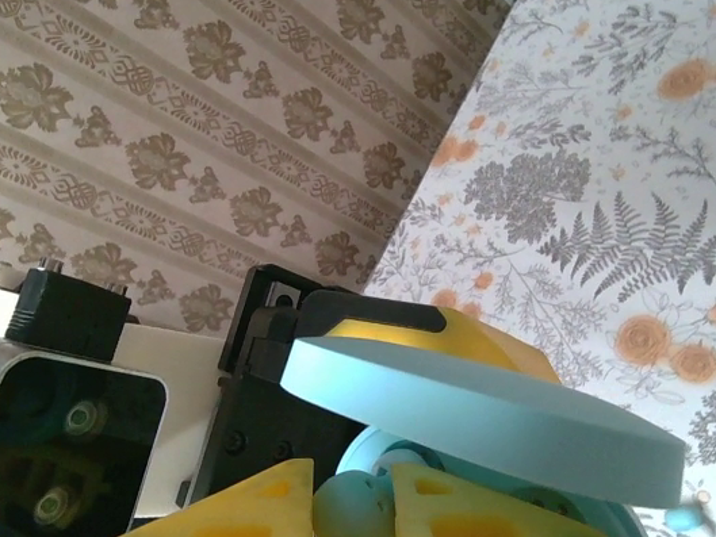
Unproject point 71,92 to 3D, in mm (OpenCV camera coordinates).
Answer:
(-300, -184, 546)

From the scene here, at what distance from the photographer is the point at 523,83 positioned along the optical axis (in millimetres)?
630

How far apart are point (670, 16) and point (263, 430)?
0.57 m

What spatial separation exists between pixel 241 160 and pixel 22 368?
1.929ft

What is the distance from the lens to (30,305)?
0.11m

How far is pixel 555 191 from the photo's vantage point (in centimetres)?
53.2

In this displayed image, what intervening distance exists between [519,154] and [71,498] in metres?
0.57

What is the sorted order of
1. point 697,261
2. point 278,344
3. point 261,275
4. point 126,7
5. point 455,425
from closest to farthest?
1. point 455,425
2. point 278,344
3. point 261,275
4. point 697,261
5. point 126,7

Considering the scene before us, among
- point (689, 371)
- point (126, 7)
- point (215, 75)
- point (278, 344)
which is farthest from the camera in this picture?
point (215, 75)

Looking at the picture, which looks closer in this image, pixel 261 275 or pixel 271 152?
pixel 261 275

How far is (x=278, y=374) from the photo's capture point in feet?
0.42

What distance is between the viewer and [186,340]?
14.9 centimetres

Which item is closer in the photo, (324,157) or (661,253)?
(661,253)

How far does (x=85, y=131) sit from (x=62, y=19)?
0.11 meters

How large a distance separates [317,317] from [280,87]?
1.912 feet

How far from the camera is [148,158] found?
0.60m

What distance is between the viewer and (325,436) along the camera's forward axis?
153 millimetres

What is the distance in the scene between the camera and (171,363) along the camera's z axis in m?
0.14

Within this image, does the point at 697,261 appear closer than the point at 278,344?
No

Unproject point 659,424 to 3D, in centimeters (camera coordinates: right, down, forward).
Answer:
(21.8, 11.3, 38.0)

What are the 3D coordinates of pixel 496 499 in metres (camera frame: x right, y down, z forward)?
(0.020, 0.033, 0.074)

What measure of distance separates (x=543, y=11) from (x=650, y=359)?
45.5 centimetres

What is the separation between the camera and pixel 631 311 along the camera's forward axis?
428 mm
